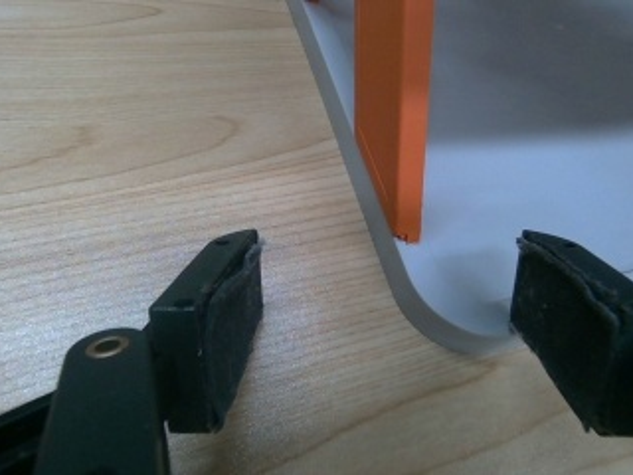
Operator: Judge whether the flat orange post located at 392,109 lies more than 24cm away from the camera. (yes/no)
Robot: No.
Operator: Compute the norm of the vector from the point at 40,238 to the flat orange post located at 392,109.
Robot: 9.2cm.
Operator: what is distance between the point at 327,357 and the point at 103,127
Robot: 9.4cm.
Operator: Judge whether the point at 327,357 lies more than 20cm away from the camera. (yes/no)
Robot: No.
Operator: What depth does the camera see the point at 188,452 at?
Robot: 9.0cm.
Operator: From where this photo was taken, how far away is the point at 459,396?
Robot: 10.3cm.
